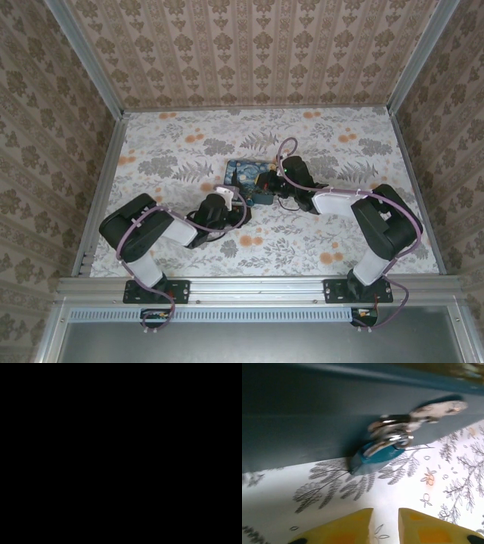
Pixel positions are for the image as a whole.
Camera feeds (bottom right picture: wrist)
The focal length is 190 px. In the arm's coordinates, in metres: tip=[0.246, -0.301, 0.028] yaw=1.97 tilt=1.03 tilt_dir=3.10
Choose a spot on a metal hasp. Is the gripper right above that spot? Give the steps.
Metal hasp: at (435, 410)
Going straight down, the gripper lands at: (371, 518)
Gap right in the picture ~ -0.011 m (as if seen from straight overhead; perspective puts the point's pixel right of the landing spot)
Gap up in the picture ~ 0.032 m
Picture right, in the arm's axes = (cos(yaw), sin(yaw)) = (cos(1.97), sin(1.97)) = (-0.389, 0.921)
Picture up, in the arm's axes = (-sin(yaw), cos(yaw)) = (-0.921, -0.389)
Move = gap right * picture right + gap up * picture up = -0.011 * (-0.389, 0.921) + 0.032 * (-0.921, -0.389) = (-0.025, -0.023) m
Target = tip + move = (0.246, -0.301) + (-0.025, -0.023) = (0.221, -0.324) m
Distance to move = sqrt((-0.025)**2 + (-0.023)**2) = 0.034 m
Lined up (within 0.02 m)? 0.034 >= 0.02, so no
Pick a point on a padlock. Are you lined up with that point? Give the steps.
Padlock: at (375, 454)
Going straight down, the gripper lands at: (371, 518)
Gap right in the picture ~ -0.015 m (as if seen from straight overhead; perspective puts the point's pixel right of the landing spot)
Gap up in the picture ~ 0.026 m
Picture right, in the arm's axes = (cos(yaw), sin(yaw)) = (cos(1.97), sin(1.97)) = (-0.389, 0.921)
Picture up, in the arm's axes = (-sin(yaw), cos(yaw)) = (-0.921, -0.389)
Move = gap right * picture right + gap up * picture up = -0.015 * (-0.389, 0.921) + 0.026 * (-0.921, -0.389) = (-0.018, -0.024) m
Target = tip + move = (0.246, -0.301) + (-0.018, -0.024) = (0.228, -0.325) m
Distance to move = sqrt((-0.018)**2 + (-0.024)**2) = 0.030 m
Lined up (within 0.02 m)? 0.030 >= 0.02, so no
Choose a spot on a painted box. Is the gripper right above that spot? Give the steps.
Painted box: at (299, 412)
Going straight down, the gripper lands at: (371, 518)
Gap right in the picture ~ -0.053 m
Gap up in the picture ~ 0.019 m
Picture right, in the arm's axes = (cos(yaw), sin(yaw)) = (cos(1.97), sin(1.97)) = (-0.389, 0.921)
Picture up, in the arm's axes = (-sin(yaw), cos(yaw)) = (-0.921, -0.389)
Move = gap right * picture right + gap up * picture up = -0.053 * (-0.389, 0.921) + 0.019 * (-0.921, -0.389) = (0.003, -0.056) m
Target = tip + move = (0.246, -0.301) + (0.003, -0.056) = (0.249, -0.357) m
Distance to move = sqrt(0.003**2 + (-0.056)**2) = 0.056 m
Lined up (within 0.02 m)? 0.056 >= 0.02, so no
